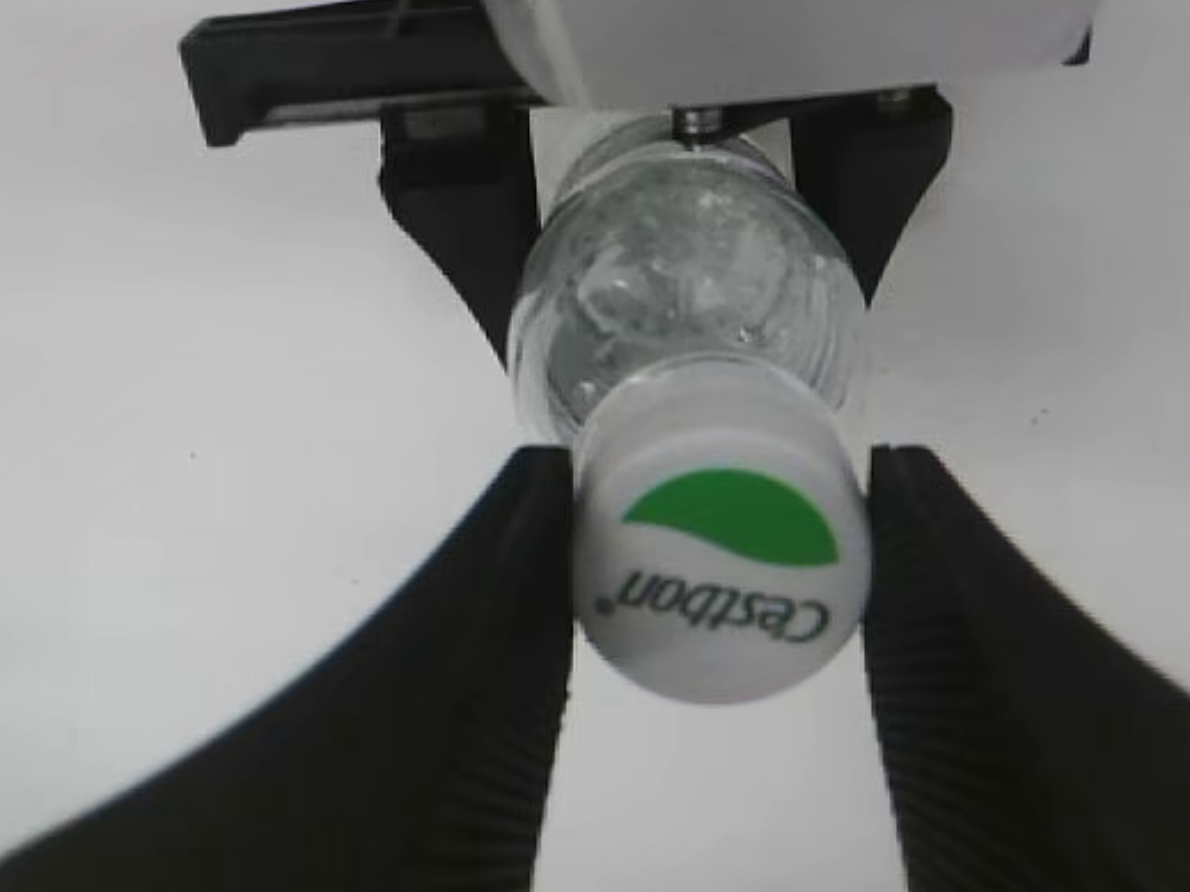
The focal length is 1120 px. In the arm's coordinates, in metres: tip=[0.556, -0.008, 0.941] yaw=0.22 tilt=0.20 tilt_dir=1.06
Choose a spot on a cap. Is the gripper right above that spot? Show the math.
Cap: at (718, 569)
Spot straight below the gripper: (724, 535)
Error right in the image: about -0.003 m
Error up in the image: about 0.002 m
Image right, in the arm's axes = (cos(yaw), sin(yaw)) = (cos(0.22), sin(0.22)) = (0.976, 0.218)
Image up, in the arm's axes = (-sin(yaw), cos(yaw)) = (-0.218, 0.976)
Move = error right * image right + error up * image up = -0.003 * (0.976, 0.218) + 0.002 * (-0.218, 0.976) = (-0.003, 0.001) m
New position = tip + move = (0.556, -0.008) + (-0.003, 0.001) = (0.553, -0.007) m
Distance to move = sqrt((-0.003)^2 + 0.001^2) = 0.003 m
Lined up (within 0.02 m)? 0.003 < 0.02, so yes
